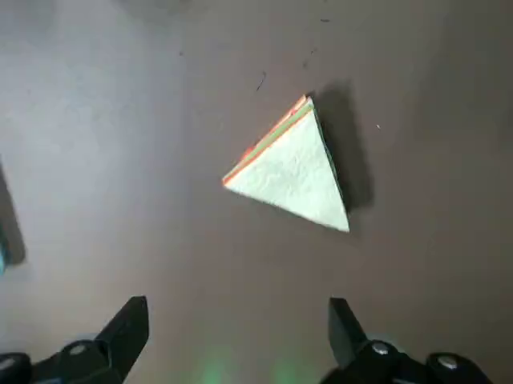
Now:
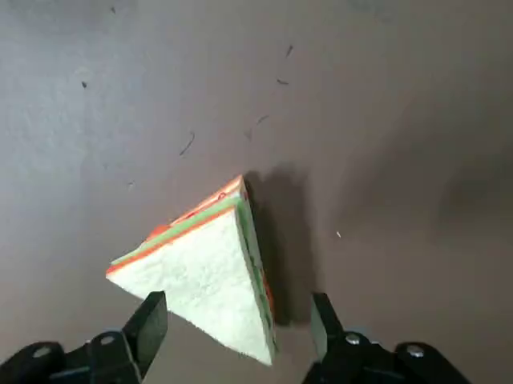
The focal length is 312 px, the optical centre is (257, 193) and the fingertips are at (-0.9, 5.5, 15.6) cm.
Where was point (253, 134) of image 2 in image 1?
[308, 63]
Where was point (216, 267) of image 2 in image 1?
[304, 157]
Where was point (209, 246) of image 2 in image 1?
[298, 140]
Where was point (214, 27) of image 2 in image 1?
out of view
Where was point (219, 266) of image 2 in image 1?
[306, 155]
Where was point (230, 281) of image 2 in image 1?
[314, 165]
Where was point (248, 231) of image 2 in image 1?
[320, 129]
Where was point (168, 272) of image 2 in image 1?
[270, 169]
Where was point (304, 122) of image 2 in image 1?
[344, 46]
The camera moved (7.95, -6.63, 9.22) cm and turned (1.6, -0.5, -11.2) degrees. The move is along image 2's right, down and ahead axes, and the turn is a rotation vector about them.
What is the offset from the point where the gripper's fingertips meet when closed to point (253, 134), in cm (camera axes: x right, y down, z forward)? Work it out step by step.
Same point in image 1: (308, 63)
Lens distortion: small
Without the rotation = (308, 63) rotated by (-1.6, 0.5, 11.2) degrees = (333, 85)
Parallax in x = 333 - 253 = 80 px
Pixels from centre = 333 - 257 = 76 px
Depth = (focal length × move right - pixels from centre × move ahead) / parallax = (312 × 7.95 - 76 × 9.22) / 80 = (2480.4 - 700.72) / 80 = 1779.68 / 80 = 22.2 cm
Right of the camera = (x - centre x) × depth / focal length = (253 - 257) × 22.2 / 312 = -0.3 cm
Down from the camera = (y - centre y) × depth / focal length = (134 - 193) × 22.2 / 312 = -4.2 cm
From the fingertips = (right, down, depth) - fingertips = (-0.3, -4.2, 22.2) - (-0.9, 5.5, 15.6) = (0.6, -9.7, 6.6) cm
Between the fingers? no
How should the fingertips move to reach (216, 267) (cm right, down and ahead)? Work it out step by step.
Same point in image 1: (304, 157)
Lens distortion: small
Without the rotation = (304, 157) rotated by (-1.6, 0.5, 11.2) degrees = (312, 176)
Parallax in x = 312 - 216 = 96 px
Pixels from centre = 312 - 257 = 55 px
Depth = (focal length × move right - pixels from centre × move ahead) / parallax = (312 × 7.95 - 55 × 9.22) / 96 = (2480.4 - 507.1) / 96 = 1973.3 / 96 = 20.6 cm
Right of the camera = (x - centre x) × depth / focal length = (216 - 257) × 20.6 / 312 = -2.7 cm
Down from the camera = (y - centre y) × depth / focal length = (267 - 193) × 20.6 / 312 = 4.9 cm
From the fingertips = (right, down, depth) - fingertips = (-2.7, 4.9, 20.6) - (-0.9, 5.5, 15.6) = (-1.8, -0.6, 5.0) cm
Between the fingers? no
